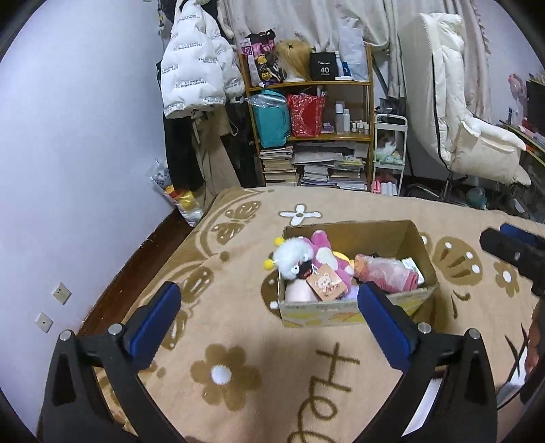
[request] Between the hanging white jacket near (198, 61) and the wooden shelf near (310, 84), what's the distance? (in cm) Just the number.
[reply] 58.4
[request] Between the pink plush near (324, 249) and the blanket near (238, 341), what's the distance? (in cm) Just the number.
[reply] 21.6
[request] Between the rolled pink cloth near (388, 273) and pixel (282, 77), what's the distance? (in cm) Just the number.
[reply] 114.3
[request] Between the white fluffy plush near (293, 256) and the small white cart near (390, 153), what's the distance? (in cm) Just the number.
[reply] 109.5
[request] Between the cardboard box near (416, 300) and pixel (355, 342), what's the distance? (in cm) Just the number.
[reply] 12.2
